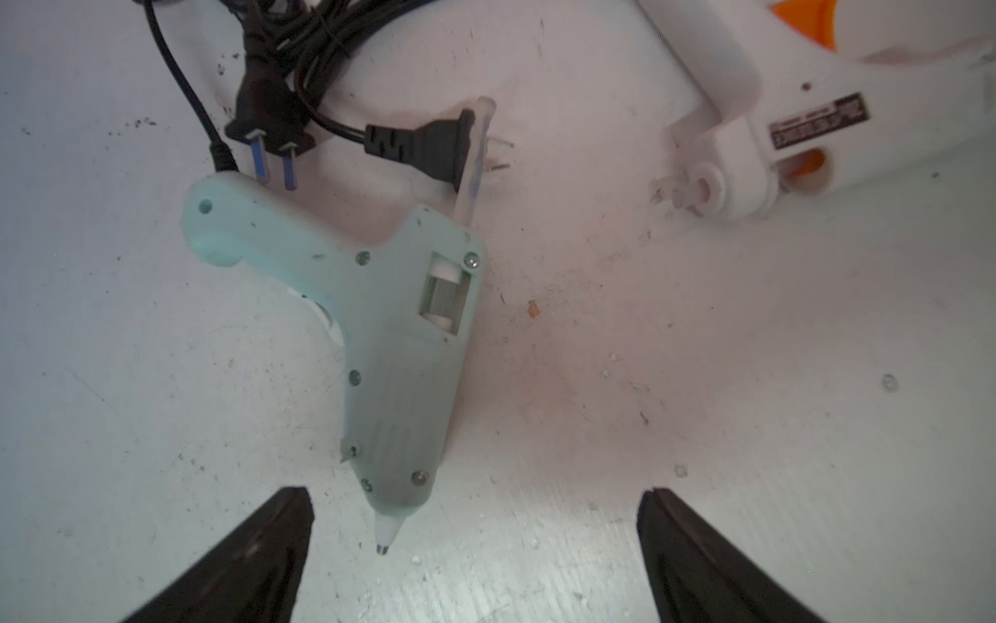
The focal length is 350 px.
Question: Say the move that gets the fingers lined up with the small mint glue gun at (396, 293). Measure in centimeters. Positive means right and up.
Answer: (-3.2, +3.7)

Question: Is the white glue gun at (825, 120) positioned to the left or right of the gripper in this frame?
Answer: right

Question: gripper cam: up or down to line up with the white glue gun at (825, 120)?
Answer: up

